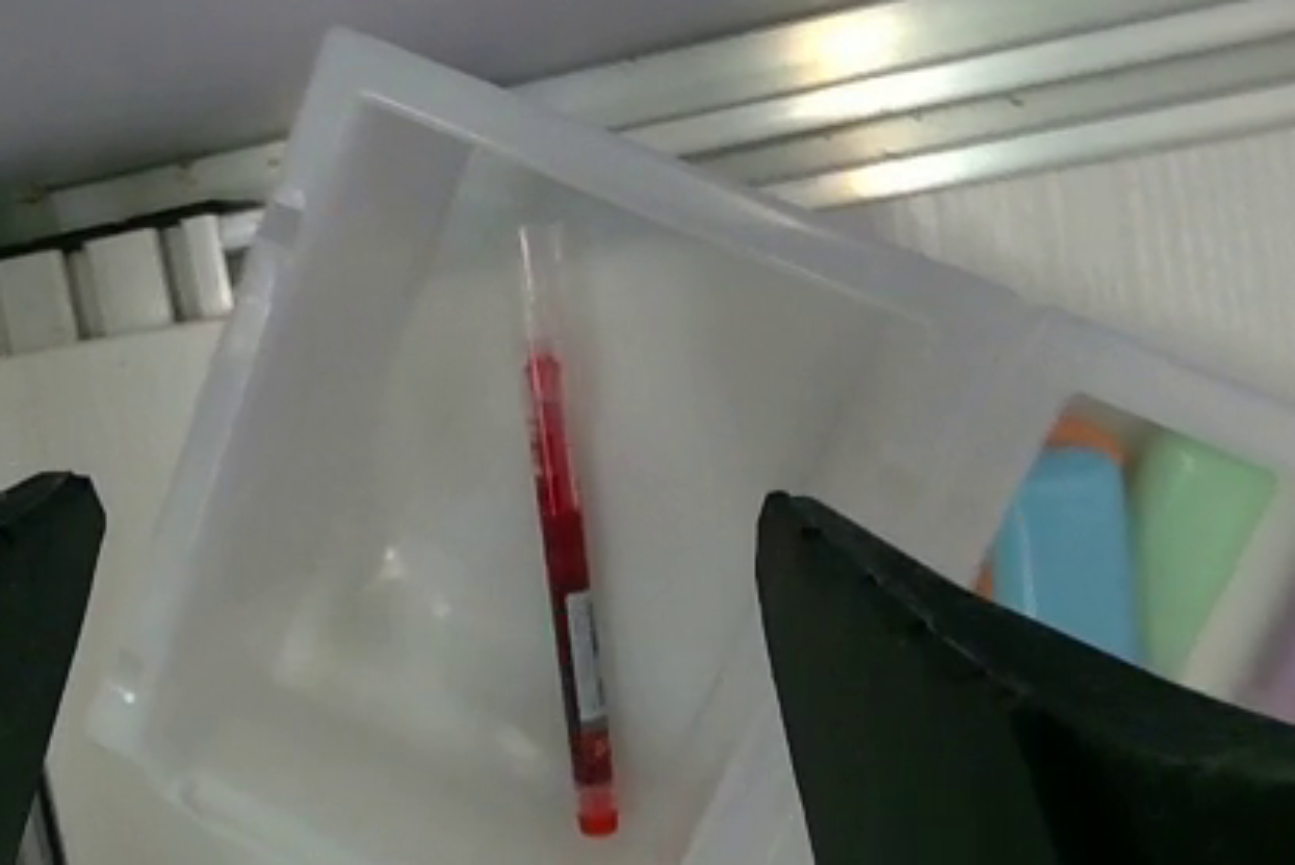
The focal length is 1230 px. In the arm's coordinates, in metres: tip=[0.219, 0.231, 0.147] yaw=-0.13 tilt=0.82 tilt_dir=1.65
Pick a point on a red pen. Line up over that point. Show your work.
Red pen: pixel (563, 519)
Going straight down, the gripper lands at: (573, 402)
Error right in the image: about -0.002 m
Error up in the image: about -0.025 m
Image right, in the arm's axes = (cos(yaw), sin(yaw)) = (cos(-0.13), sin(-0.13)) = (0.992, -0.130)
Image up, in the arm's axes = (-sin(yaw), cos(yaw)) = (0.130, 0.992)
Move = error right * image right + error up * image up = -0.002 * (0.992, -0.130) + (-0.025) * (0.130, 0.992) = (-0.005, -0.025) m
Goal = tip + move = (0.219, 0.231) + (-0.005, -0.025) = (0.214, 0.206) m
Length of the move = sqrt((-0.005)^2 + (-0.025)^2) = 0.025 m
Lined up to begin with (within 0.02 m)? 0.025 >= 0.02, so no
